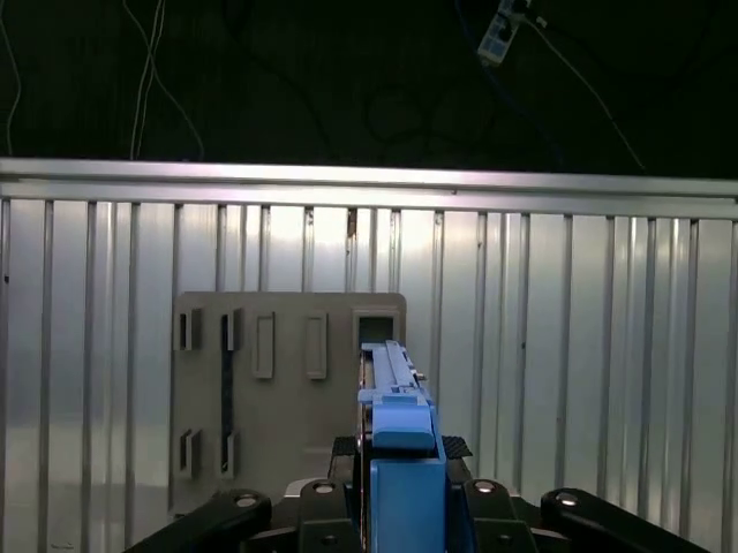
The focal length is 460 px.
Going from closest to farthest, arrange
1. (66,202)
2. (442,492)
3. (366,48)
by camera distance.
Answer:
(442,492), (66,202), (366,48)

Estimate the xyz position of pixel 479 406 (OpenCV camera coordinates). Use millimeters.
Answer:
(105, 116, 425)

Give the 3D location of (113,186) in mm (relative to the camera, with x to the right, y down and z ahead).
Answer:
(-234, -88, 420)

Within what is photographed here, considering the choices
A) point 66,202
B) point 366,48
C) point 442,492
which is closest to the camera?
point 442,492

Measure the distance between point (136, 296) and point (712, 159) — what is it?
4.831 feet

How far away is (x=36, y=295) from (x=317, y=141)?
92.7cm

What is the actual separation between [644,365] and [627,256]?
4.09 inches

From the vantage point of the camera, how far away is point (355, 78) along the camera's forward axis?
1236 mm

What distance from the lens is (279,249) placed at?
0.422 m

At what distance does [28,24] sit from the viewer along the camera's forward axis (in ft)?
4.116

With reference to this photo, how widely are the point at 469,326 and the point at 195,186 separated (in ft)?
0.935

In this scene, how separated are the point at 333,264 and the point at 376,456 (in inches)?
11.86

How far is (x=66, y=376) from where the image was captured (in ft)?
1.378

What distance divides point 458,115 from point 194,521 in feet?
4.191

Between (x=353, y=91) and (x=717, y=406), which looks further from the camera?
(x=353, y=91)

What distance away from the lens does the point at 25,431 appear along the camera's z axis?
420 mm

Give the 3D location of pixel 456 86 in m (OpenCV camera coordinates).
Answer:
(0.244, -0.529, 1.236)

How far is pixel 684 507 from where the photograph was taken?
1.404 feet

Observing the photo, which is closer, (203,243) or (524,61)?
(203,243)

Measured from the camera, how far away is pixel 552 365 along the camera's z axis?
42.5cm

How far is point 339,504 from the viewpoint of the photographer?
102mm

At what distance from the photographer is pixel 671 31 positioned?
4.094 ft

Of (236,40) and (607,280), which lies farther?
(236,40)
